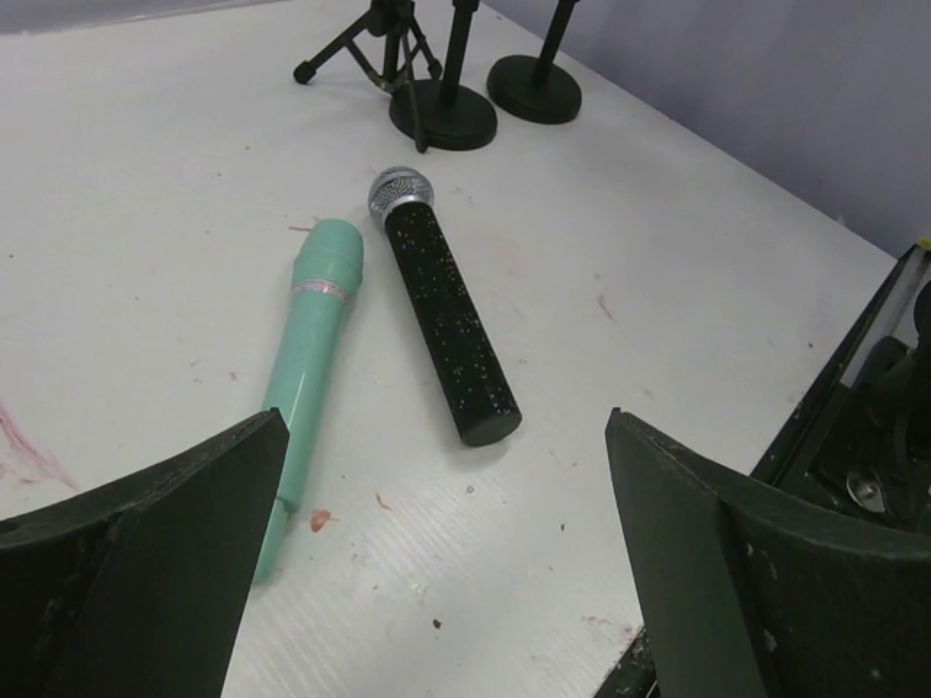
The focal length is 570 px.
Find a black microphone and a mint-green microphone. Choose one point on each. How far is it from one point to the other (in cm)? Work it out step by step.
Black microphone: at (483, 406), depth ≈ 33.0 cm
Mint-green microphone: at (328, 265), depth ≈ 36.3 cm
Gap in the image plane ≈ 13.1 cm
Depth gap = 36.3 - 33.0 = 3.3 cm
Distance = √(gap in the image plane² + depth gap²) = √(13.1² + 3.3²) = 13.5 cm
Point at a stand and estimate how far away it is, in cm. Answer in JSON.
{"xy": [534, 90], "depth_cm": 62.9}
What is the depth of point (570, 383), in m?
0.399
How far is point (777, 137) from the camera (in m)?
0.663
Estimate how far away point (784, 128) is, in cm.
65.3
